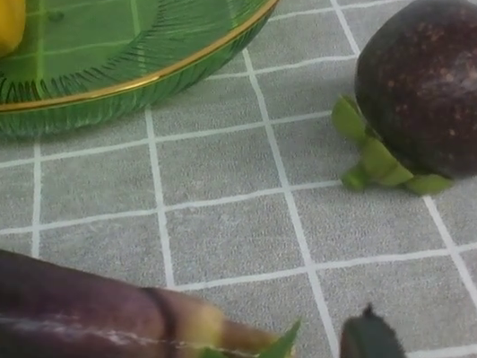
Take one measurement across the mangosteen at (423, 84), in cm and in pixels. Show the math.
Actual size ≈ 6.0 cm
Edge pixels: (394, 14), (463, 177)
Size in the image = sqrt((463 - 394)^2 + (177 - 14)^2) = 177 px
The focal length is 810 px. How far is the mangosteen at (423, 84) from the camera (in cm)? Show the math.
Depth = focal length * actual size / size in the image = 810 * 6.0 / 177 = 27.5 cm
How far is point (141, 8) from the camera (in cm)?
41.2
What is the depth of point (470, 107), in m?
0.26
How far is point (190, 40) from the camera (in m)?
0.38
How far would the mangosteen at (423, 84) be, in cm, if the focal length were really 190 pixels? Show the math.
Depth = focal length * actual size / size in the image = 190 * 6.0 / 177 = 6.4 cm
